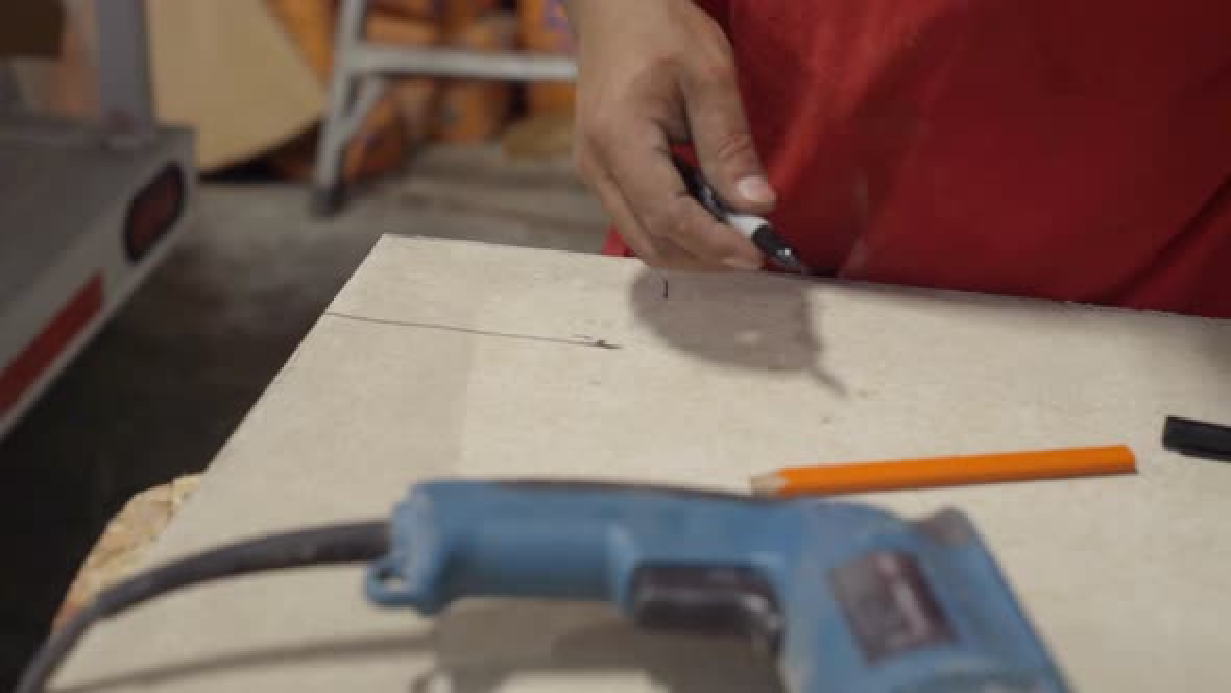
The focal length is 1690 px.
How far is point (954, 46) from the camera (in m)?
0.836
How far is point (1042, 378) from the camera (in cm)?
80.6
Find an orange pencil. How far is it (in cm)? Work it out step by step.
Pixel: (944, 470)
Edges: (752, 483), (1136, 462)
Size in pixels = √((1136 − 752)² + (483 − 462)²) = 385 px
True size ≈ 16.5 cm
Distance from the camera = focal length × true size / size in pixels = 1690 × 16.5 / 385 = 72.4 cm
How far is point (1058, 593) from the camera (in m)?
0.681
